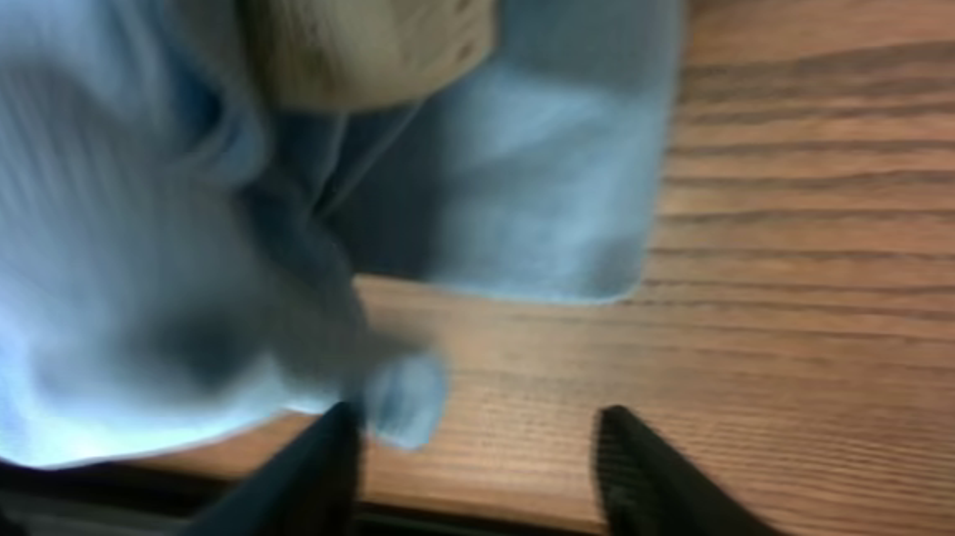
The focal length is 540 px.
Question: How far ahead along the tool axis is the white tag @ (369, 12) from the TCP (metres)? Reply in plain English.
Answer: Approximately 0.015 m.

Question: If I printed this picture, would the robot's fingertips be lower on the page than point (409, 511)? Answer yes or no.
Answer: No.

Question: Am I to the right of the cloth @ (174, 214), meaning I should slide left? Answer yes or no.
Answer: Yes.

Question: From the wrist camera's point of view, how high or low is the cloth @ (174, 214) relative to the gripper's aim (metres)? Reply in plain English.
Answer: Go 0.040 m up.

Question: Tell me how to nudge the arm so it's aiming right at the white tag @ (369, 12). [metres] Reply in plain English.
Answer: Jog 0.016 m to the left and 0.068 m up.

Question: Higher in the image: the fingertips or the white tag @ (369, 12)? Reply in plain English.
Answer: The white tag @ (369, 12) is higher in the image.

